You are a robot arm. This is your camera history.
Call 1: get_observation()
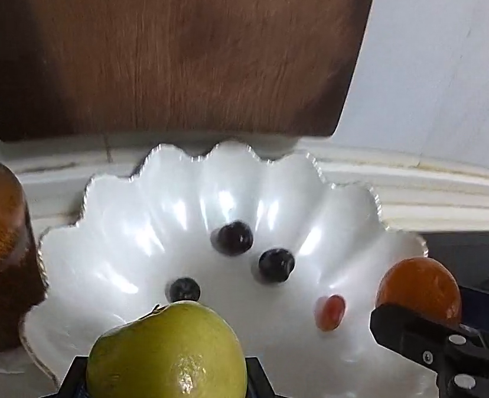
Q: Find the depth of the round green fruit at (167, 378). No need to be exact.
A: 8cm
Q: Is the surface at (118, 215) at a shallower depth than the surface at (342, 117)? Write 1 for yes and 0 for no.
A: 1
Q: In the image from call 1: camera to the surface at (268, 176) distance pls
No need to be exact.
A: 32cm
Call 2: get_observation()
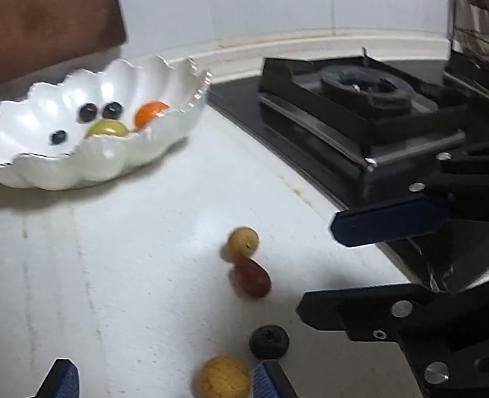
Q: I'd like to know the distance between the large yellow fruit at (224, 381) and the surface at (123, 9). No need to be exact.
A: 51cm
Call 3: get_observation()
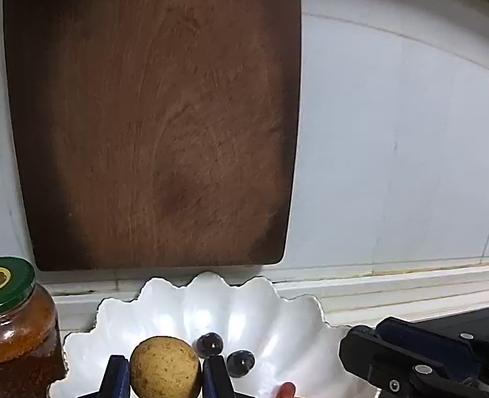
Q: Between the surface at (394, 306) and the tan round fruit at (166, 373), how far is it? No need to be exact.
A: 47cm
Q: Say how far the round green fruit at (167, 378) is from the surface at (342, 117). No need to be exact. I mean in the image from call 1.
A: 31cm
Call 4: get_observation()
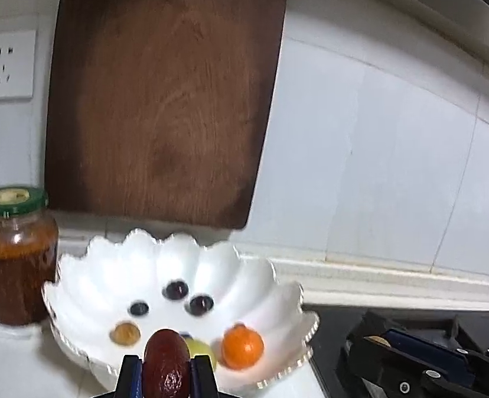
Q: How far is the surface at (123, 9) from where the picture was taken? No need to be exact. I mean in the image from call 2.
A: 47cm
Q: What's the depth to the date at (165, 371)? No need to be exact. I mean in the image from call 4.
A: 11cm
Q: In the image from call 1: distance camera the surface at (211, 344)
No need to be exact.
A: 9cm
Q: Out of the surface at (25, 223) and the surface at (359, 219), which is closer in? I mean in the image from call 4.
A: the surface at (25, 223)
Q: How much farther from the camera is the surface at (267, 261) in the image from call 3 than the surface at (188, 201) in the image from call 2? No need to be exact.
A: 8cm
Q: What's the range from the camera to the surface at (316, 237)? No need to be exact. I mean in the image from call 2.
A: 27cm
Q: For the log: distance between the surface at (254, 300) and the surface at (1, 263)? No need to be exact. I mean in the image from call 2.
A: 22cm
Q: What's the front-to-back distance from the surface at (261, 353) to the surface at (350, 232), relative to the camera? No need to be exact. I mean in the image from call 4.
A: 22cm
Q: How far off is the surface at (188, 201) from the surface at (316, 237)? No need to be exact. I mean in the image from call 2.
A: 11cm
